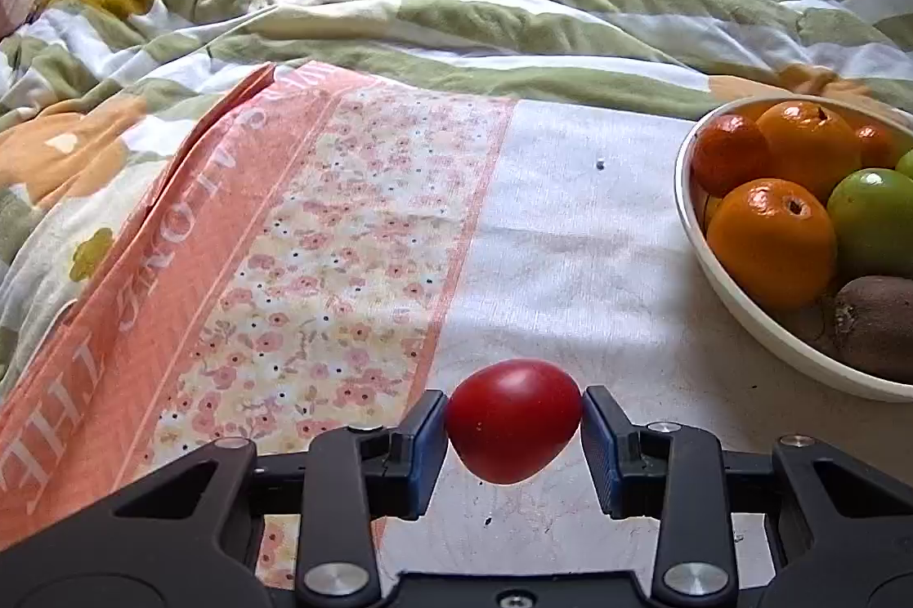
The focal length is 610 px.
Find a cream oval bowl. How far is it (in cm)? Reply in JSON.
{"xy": [788, 345], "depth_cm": 20.8}
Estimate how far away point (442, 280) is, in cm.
27.2
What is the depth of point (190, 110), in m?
0.707
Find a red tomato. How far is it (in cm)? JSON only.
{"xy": [514, 420], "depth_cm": 13.0}
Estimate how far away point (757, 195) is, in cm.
23.7
